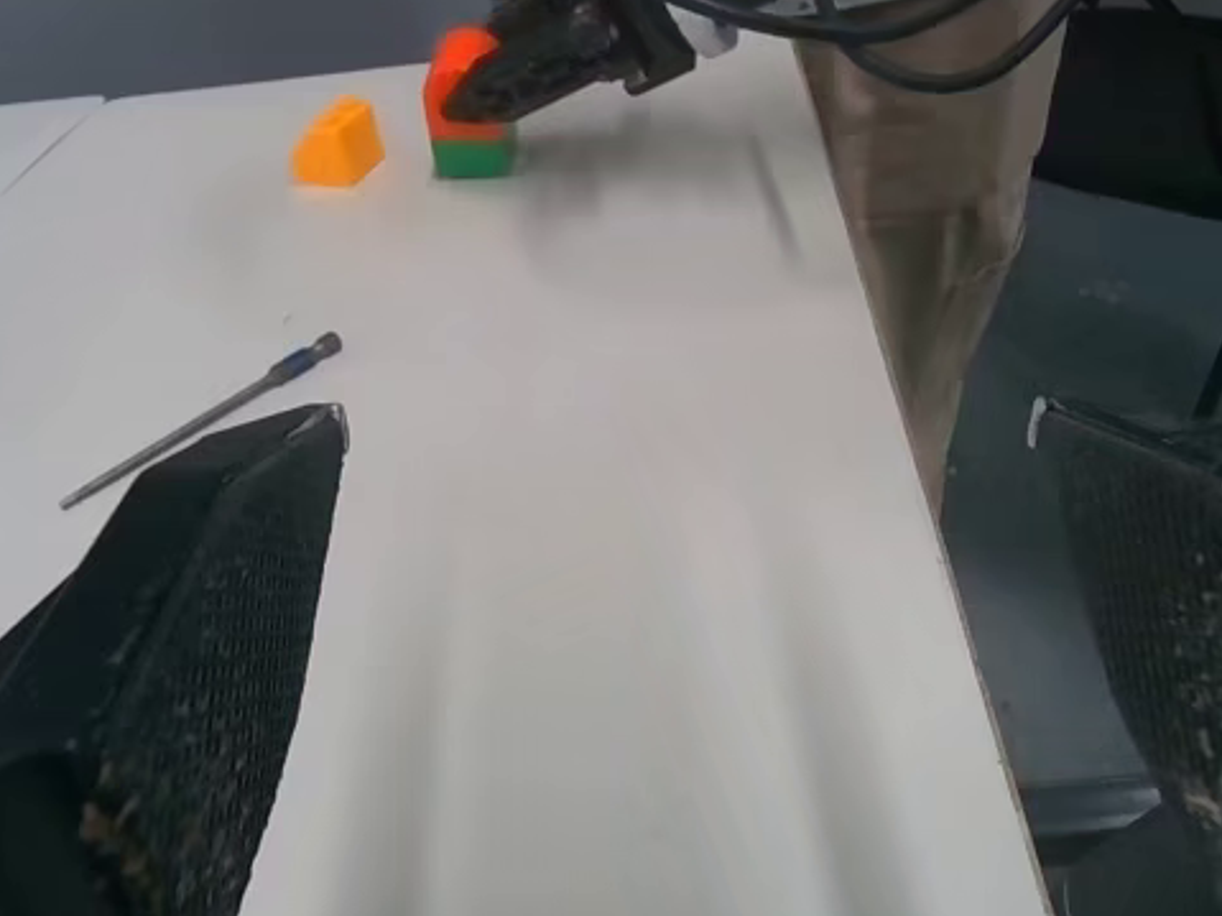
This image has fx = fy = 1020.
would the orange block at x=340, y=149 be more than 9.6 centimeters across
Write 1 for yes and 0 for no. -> 0
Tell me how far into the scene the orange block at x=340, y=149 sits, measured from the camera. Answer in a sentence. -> From the viewpoint of this photo, the orange block at x=340, y=149 is 437 millimeters away.
